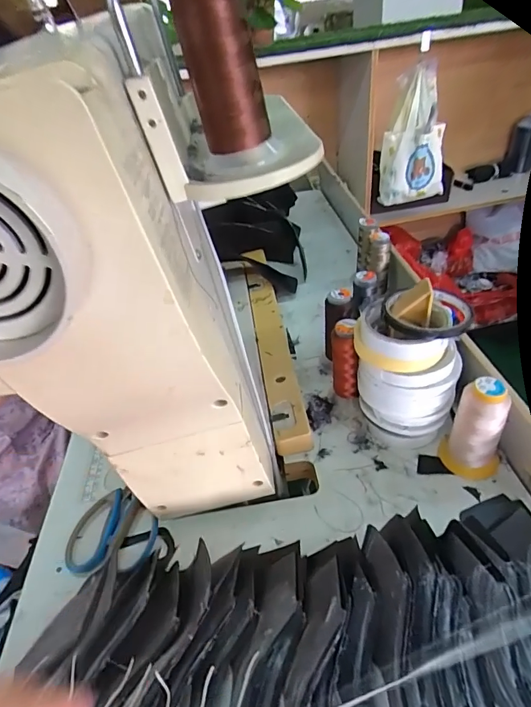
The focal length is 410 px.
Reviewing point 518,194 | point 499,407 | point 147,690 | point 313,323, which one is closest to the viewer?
point 147,690

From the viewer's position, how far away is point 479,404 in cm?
41.7

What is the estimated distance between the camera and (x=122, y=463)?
1.249 ft

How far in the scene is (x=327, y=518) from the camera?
446 millimetres

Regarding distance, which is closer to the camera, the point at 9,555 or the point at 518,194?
the point at 9,555

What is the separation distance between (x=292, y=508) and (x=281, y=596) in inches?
4.31

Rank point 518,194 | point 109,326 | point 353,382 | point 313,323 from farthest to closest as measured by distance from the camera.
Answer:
point 518,194 > point 313,323 > point 353,382 > point 109,326

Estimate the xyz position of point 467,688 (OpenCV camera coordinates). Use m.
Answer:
(0.143, 0.238, 0.294)

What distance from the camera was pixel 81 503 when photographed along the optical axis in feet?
1.65

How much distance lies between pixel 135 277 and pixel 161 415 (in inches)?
5.88

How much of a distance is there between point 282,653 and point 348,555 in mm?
97

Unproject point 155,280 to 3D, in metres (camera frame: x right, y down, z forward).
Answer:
(-0.062, -0.041, 0.232)

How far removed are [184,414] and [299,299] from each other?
0.50 m

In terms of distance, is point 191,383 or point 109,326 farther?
point 191,383

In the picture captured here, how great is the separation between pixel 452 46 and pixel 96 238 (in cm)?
163.4

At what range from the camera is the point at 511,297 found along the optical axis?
5.585 feet

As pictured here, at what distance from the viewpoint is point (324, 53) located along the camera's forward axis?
1.12 meters

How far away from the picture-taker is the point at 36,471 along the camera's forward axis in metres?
0.74

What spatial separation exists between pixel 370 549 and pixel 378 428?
17.9cm

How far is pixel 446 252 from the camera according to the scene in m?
1.75

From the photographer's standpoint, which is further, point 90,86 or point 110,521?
point 110,521

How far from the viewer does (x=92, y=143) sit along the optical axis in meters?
0.18

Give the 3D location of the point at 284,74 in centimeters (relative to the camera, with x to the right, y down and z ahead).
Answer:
(5.4, -79.2, 117.5)
